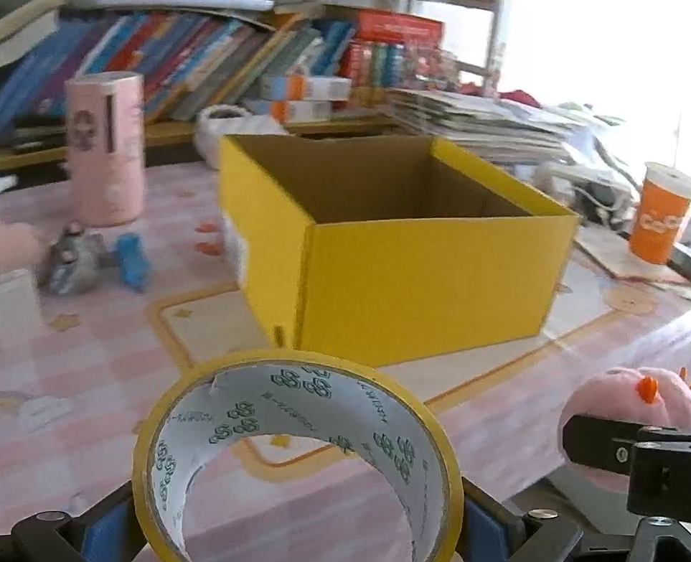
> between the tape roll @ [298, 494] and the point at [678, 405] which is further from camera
The tape roll @ [298, 494].
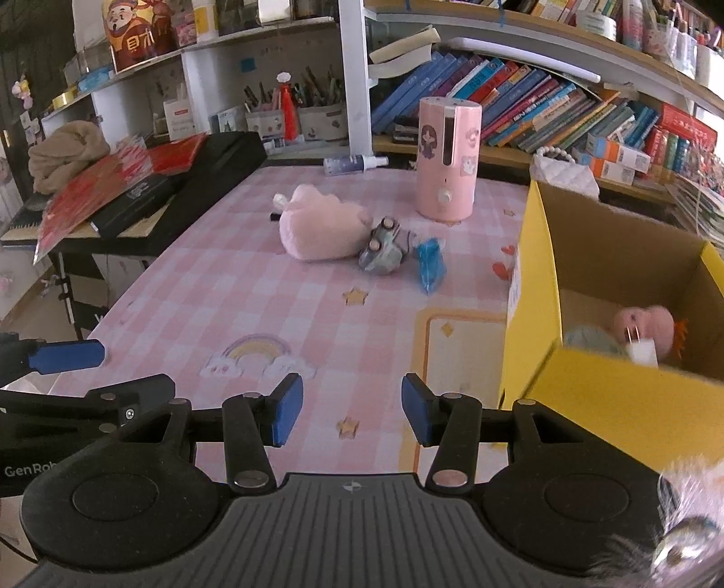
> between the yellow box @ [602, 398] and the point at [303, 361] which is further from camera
The point at [303, 361].
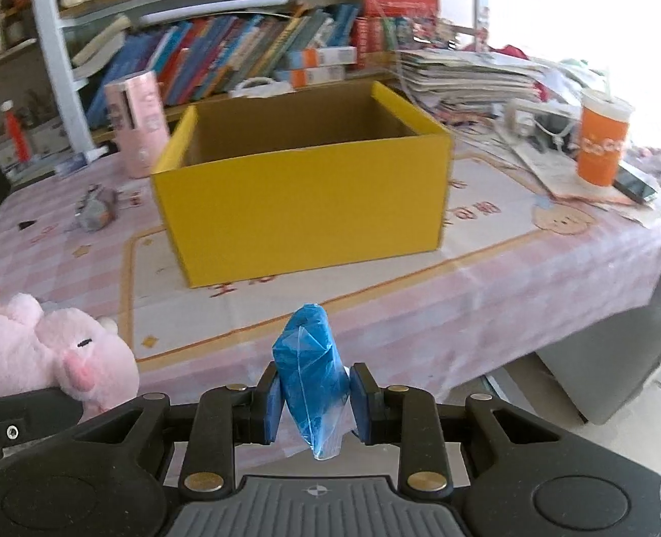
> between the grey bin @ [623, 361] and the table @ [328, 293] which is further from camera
The grey bin.
